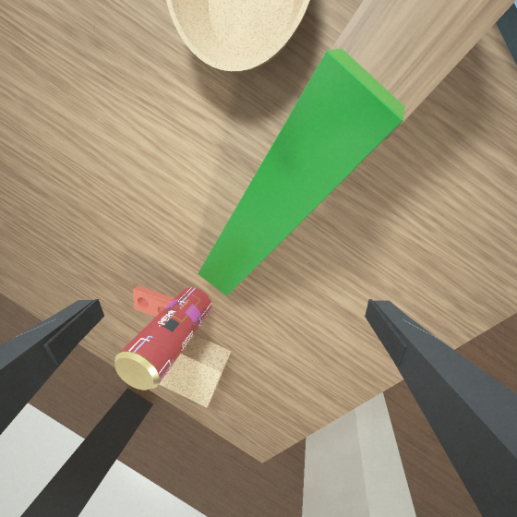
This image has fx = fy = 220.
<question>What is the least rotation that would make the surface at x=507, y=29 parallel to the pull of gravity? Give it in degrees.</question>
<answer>around 0°</answer>
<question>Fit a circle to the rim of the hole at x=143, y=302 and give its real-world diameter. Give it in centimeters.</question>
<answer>around 2.1 cm</answer>
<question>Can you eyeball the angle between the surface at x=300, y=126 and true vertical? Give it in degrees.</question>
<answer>around 68°</answer>
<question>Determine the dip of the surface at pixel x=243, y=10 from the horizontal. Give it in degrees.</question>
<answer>around 0°</answer>
